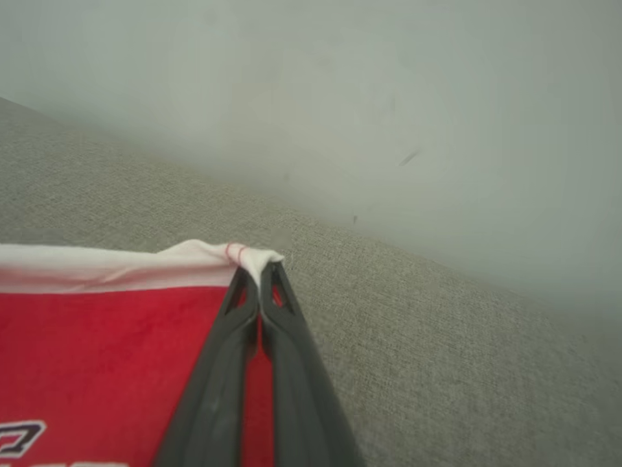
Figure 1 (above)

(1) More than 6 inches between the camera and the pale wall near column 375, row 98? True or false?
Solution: True
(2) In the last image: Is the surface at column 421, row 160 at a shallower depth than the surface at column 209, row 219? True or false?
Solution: False
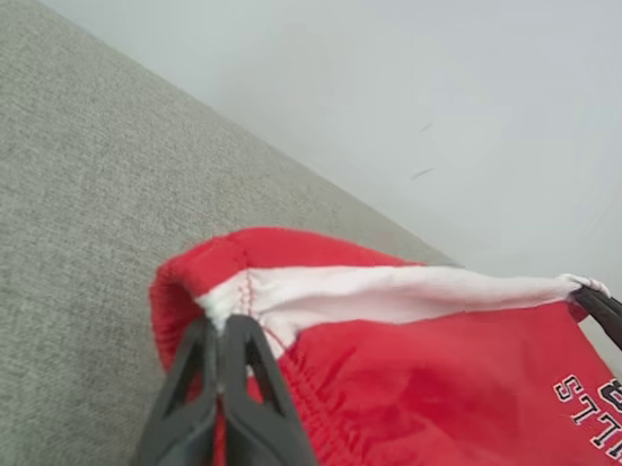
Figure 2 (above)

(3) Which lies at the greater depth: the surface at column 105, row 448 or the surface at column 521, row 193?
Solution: The surface at column 521, row 193
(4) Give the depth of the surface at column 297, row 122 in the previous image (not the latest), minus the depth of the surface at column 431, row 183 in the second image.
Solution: -9.6 inches
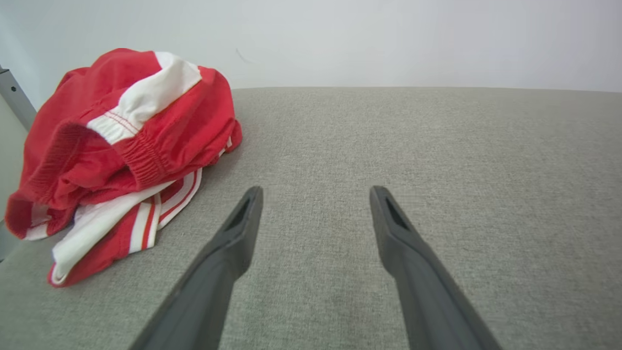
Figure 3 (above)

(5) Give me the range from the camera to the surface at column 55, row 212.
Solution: Approximately 8.6 inches
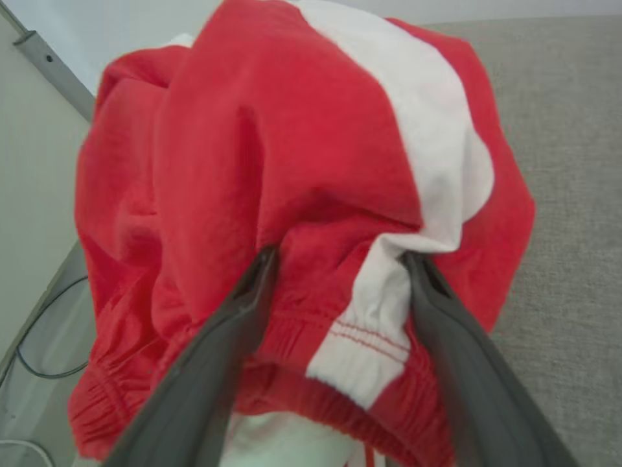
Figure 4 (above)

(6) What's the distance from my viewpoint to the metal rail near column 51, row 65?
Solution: Approximately 25.5 inches
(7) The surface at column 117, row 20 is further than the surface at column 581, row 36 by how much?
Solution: Approximately 14.1 inches
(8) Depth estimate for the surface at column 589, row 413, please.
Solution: Approximately 3.3 inches
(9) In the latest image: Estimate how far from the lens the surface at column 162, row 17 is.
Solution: Approximately 20.5 inches
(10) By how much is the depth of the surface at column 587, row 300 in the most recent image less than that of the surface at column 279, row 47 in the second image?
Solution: 14.3 inches
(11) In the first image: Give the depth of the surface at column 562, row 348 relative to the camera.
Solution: Approximately 4.8 inches
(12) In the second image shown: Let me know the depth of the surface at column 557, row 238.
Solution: Approximately 24.8 inches
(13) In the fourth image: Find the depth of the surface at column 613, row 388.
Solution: Approximately 3.3 inches
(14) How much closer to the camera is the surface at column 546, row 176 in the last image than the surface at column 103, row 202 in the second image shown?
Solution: 1.1 inches
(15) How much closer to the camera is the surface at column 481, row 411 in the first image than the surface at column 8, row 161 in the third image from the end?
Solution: 2.0 inches
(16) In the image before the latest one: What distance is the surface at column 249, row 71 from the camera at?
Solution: Approximately 24.5 inches
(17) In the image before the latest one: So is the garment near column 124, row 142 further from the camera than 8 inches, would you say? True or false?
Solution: False
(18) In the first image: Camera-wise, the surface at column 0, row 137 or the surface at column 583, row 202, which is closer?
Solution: The surface at column 0, row 137
